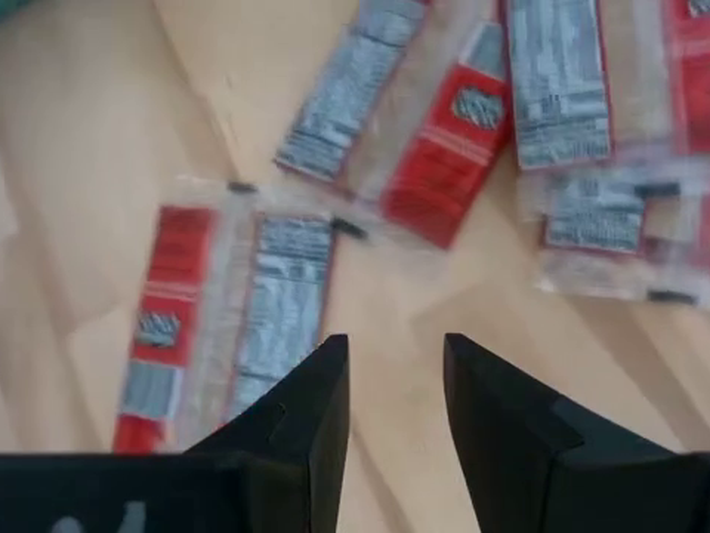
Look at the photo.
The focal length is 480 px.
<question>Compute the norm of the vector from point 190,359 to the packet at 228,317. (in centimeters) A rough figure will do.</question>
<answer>3 centimeters</answer>
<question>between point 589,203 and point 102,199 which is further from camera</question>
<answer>point 102,199</answer>
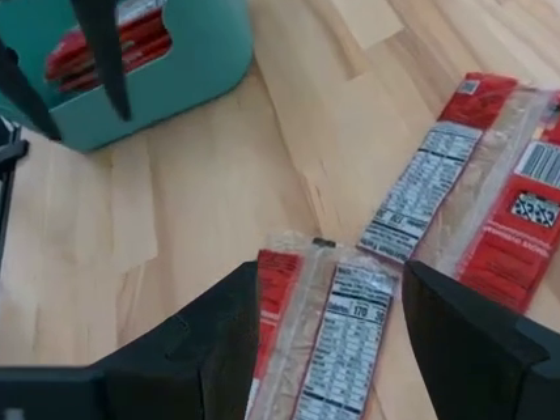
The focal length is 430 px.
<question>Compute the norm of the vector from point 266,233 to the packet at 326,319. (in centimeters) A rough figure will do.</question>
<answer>9 centimeters</answer>
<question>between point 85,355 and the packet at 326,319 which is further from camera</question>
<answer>point 85,355</answer>
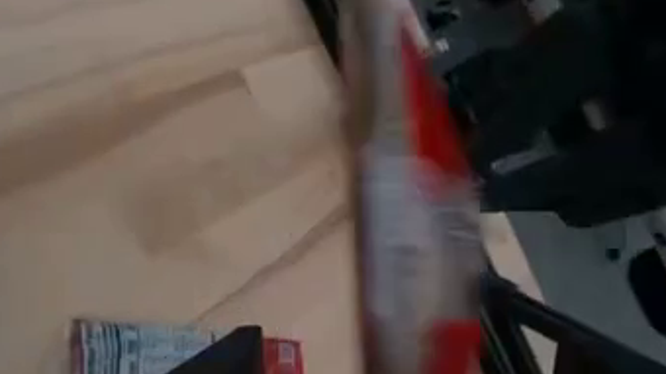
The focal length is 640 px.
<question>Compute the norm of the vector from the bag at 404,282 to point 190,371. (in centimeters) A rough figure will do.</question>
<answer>5 centimeters</answer>
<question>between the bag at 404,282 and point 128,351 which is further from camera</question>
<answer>point 128,351</answer>
